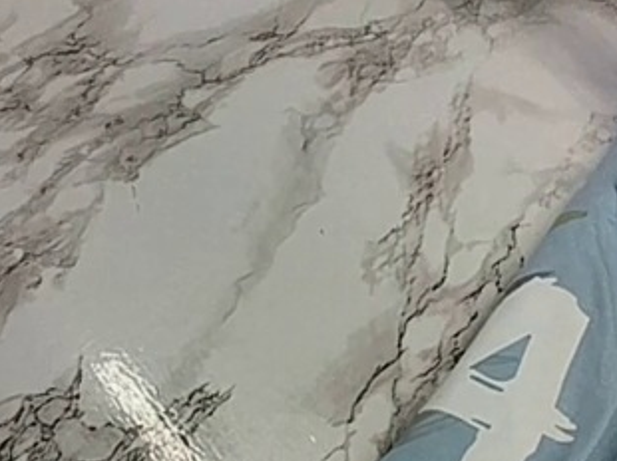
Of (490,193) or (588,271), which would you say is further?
(490,193)

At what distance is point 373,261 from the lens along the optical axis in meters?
0.278

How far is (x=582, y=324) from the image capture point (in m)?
0.259

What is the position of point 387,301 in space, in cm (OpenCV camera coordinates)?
(3.2, 2.9, 27.0)

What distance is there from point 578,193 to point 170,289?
19.0 cm

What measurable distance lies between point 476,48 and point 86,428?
269 mm

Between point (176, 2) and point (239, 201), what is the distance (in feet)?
0.405

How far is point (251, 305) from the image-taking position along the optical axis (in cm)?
26.1

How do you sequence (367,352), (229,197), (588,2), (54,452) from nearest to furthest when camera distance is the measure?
(54,452)
(367,352)
(229,197)
(588,2)

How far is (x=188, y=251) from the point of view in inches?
10.55

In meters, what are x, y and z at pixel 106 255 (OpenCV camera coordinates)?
(-0.081, 0.009, 0.262)

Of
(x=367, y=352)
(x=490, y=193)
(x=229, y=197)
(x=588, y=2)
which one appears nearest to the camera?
(x=367, y=352)

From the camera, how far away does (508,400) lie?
0.787 ft

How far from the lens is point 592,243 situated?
276 millimetres

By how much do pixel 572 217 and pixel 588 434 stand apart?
3.82 inches

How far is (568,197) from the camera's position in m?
0.312

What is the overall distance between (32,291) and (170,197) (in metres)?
0.068

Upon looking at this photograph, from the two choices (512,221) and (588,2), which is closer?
(512,221)

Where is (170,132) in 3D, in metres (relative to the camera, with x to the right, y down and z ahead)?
(-0.061, -0.044, 0.293)

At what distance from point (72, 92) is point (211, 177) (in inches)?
3.20

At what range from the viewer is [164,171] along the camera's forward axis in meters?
0.283

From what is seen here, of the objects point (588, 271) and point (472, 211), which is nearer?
point (588, 271)

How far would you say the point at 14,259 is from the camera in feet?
0.838
